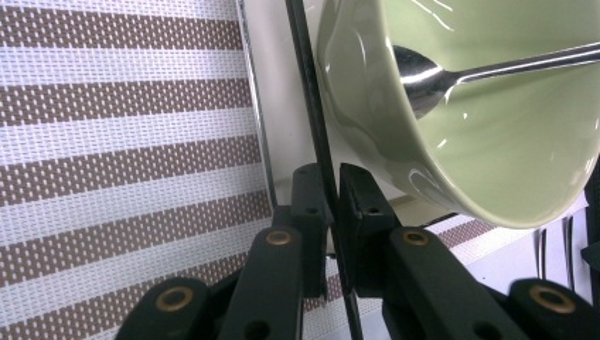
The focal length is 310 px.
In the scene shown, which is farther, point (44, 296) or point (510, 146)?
point (510, 146)

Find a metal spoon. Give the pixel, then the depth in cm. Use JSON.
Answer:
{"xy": [426, 74], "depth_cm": 12.1}

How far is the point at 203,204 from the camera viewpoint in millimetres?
113

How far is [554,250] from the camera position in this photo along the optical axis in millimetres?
241

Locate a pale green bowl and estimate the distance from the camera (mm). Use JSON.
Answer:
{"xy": [497, 128], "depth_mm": 145}

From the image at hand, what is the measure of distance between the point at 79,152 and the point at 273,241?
0.071m

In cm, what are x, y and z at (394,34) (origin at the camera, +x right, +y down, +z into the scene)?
(4.4, -6.4, 14.5)

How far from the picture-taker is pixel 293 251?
0.219 ft

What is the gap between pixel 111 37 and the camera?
0.099 m

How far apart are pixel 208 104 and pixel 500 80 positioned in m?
0.138

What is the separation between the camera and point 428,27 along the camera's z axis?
15.1cm

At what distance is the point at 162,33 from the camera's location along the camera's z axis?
10.7 centimetres

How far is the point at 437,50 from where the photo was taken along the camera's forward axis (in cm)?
15.5

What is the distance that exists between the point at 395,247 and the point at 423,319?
0.017m

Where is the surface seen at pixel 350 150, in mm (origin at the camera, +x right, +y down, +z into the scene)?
(21, -8, 130)

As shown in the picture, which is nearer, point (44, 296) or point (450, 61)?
point (44, 296)

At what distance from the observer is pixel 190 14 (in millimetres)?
111

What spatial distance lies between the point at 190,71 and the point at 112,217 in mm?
57

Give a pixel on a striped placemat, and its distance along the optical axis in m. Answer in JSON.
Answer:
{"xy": [106, 142], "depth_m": 0.099}

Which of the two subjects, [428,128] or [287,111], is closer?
[287,111]

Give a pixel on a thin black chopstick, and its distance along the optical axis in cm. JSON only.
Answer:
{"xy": [312, 92], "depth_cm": 9.1}
